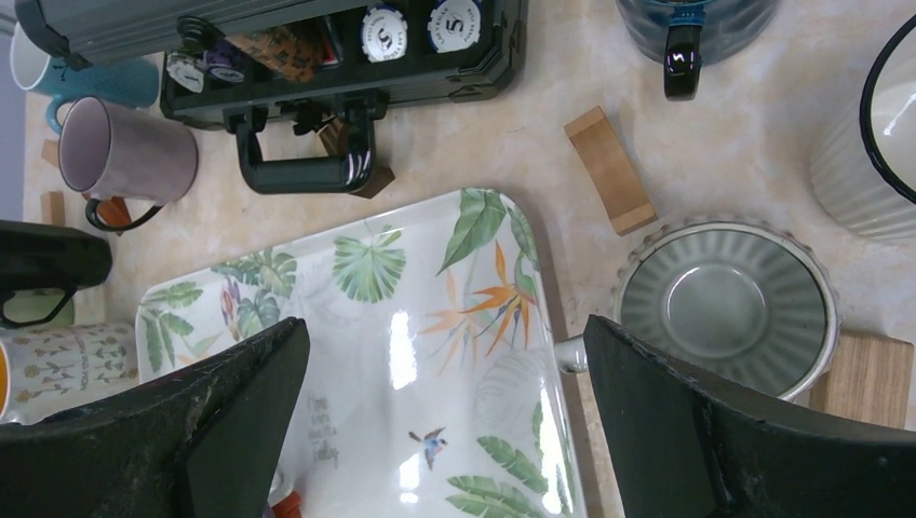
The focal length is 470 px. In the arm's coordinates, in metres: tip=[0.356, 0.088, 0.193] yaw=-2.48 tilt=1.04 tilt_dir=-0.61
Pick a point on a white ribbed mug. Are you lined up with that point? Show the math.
White ribbed mug: pixel (863, 159)
Where the gripper would land if lowered straight down: (572, 318)
Error right in the image ~ 0.132 m
Error up in the image ~ 0.062 m
Image right, in the arm's axes = (cos(yaw), sin(yaw)) = (cos(-2.48), sin(-2.48)) = (-0.789, -0.614)
Image up, in the arm's axes = (-sin(yaw), cos(yaw)) = (0.614, -0.789)
Move = error right * image right + error up * image up = 0.132 * (-0.789, -0.614) + 0.062 * (0.614, -0.789) = (-0.066, -0.130) m
Target = tip + move = (0.356, 0.088) + (-0.066, -0.130) = (0.290, -0.042) m
Distance to move = sqrt((-0.066)**2 + (-0.130)**2) = 0.146 m
Lined up (within 0.02 m)? 0.146 >= 0.02, so no
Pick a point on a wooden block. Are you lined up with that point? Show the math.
Wooden block: pixel (590, 132)
Where the gripper would land if lowered straight down: (572, 318)
Error right in the image ~ 0.018 m
Error up in the image ~ 0.115 m
Image right, in the arm's axes = (cos(yaw), sin(yaw)) = (cos(-2.48), sin(-2.48)) = (-0.789, -0.614)
Image up, in the arm's axes = (-sin(yaw), cos(yaw)) = (0.614, -0.789)
Move = error right * image right + error up * image up = 0.018 * (-0.789, -0.614) + 0.115 * (0.614, -0.789) = (0.056, -0.102) m
Target = tip + move = (0.356, 0.088) + (0.056, -0.102) = (0.412, -0.014) m
Distance to move = sqrt(0.056**2 + (-0.102)**2) = 0.116 m
Lined up (within 0.02 m)? 0.116 >= 0.02, so no
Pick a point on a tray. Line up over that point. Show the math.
Tray: pixel (428, 436)
Where the gripper would land if lowered straight down: (572, 318)
Error right in the image ~ -0.108 m
Error up in the image ~ -0.088 m
Image right, in the arm's axes = (cos(yaw), sin(yaw)) = (cos(-2.48), sin(-2.48)) = (-0.789, -0.614)
Image up, in the arm's axes = (-sin(yaw), cos(yaw)) = (0.614, -0.789)
Move = error right * image right + error up * image up = -0.108 * (-0.789, -0.614) + (-0.088) * (0.614, -0.789) = (0.031, 0.136) m
Target = tip + move = (0.356, 0.088) + (0.031, 0.136) = (0.387, 0.224) m
Distance to move = sqrt(0.031**2 + 0.136**2) = 0.139 m
Already lined up (within 0.02 m)? 0.139 >= 0.02, so no
